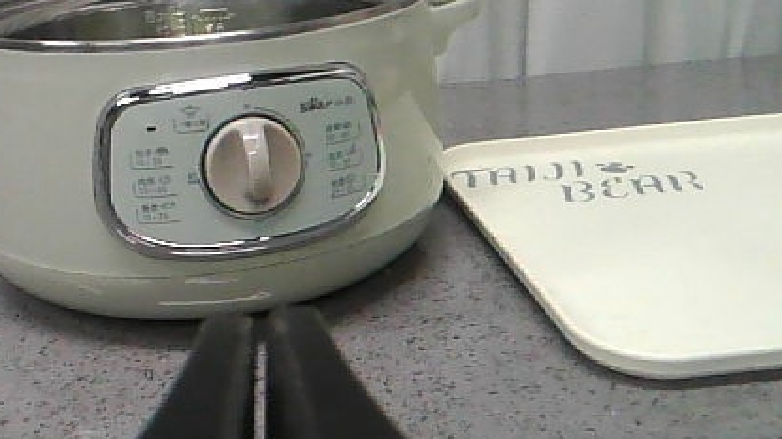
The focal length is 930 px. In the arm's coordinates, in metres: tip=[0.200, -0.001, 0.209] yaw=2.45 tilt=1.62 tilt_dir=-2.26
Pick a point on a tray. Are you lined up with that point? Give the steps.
Tray: pixel (709, 245)
Going straight down, the gripper lands: below the image
Error right in the image ≈ 0.213 m
Error up in the image ≈ 0.302 m
Image right, in the arm's axes = (cos(yaw), sin(yaw)) = (cos(2.45), sin(2.45)) = (-0.770, 0.638)
Image up, in the arm's axes = (-sin(yaw), cos(yaw)) = (-0.638, -0.770)
Move = error right × image right + error up × image up = 0.213 × (-0.770, 0.638) + 0.302 × (-0.638, -0.770) = (-0.357, -0.097) m
Target = tip + move = (0.200, -0.001) + (-0.357, -0.097) = (-0.157, -0.098) m
Distance to move = √((-0.357)² + (-0.097)²) = 0.370 m
Lined up (within 0.02 m)? 0.370 ≥ 0.02, so no
